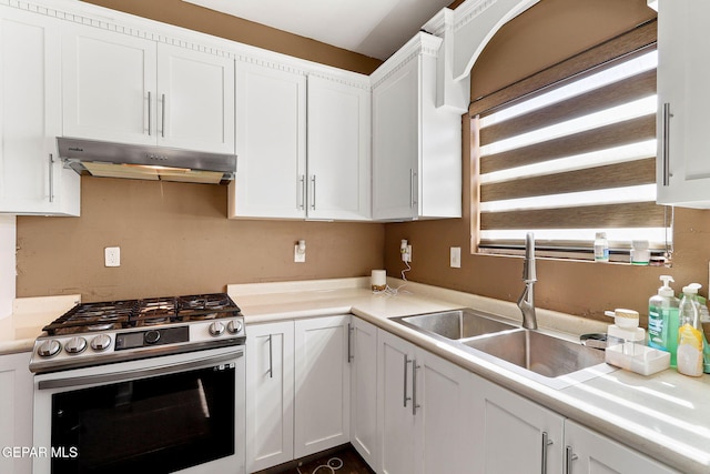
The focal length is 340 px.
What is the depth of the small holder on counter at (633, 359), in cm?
106.1
